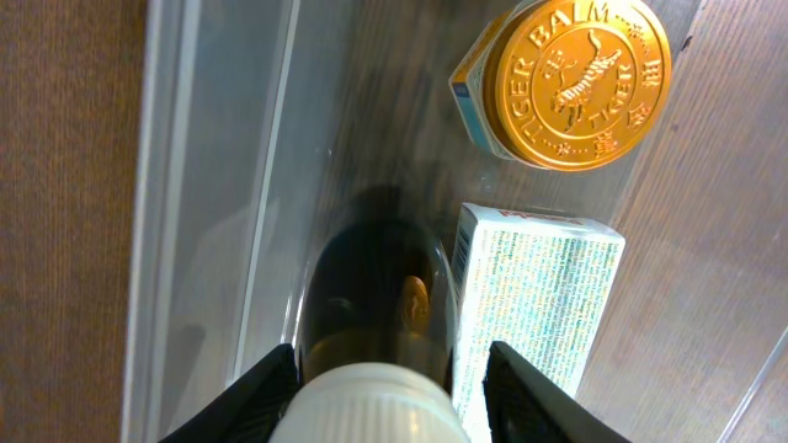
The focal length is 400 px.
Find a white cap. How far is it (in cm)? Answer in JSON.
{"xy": [371, 401], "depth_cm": 6.4}
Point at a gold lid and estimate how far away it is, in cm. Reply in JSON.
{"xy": [579, 60], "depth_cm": 8.2}
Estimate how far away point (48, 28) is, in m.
0.133
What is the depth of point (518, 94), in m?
0.084
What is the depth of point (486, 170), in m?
0.147
